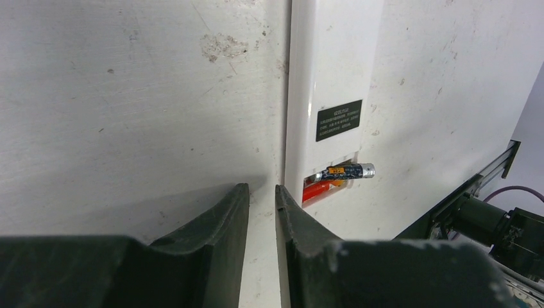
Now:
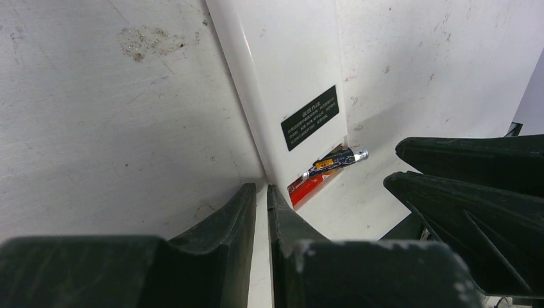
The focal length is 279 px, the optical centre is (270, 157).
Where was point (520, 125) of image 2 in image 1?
[518, 143]
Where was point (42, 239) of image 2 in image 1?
on the gripper
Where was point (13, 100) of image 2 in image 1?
[122, 87]
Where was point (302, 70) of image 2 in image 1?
[339, 77]
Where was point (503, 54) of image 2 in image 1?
[502, 74]
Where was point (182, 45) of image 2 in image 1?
[245, 50]
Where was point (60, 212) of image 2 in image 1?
[138, 185]
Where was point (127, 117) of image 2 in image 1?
[198, 107]
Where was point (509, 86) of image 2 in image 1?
[508, 105]
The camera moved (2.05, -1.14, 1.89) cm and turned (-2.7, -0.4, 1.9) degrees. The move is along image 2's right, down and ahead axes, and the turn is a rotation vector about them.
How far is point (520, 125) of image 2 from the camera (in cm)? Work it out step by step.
Match in image 1: (518, 143)
Lens distortion: small
With the camera's turn undone = (518, 143) rotated by (2.7, 0.4, -1.9) degrees = (522, 121)
Disparity in y = 121 - 125 = -4 px, too small to triangulate
Estimated depth ~ 58.3 cm
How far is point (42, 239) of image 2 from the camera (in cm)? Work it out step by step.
Match in image 1: it moves with the camera, so can't triangulate
Estimated depth ~ 3.4 cm
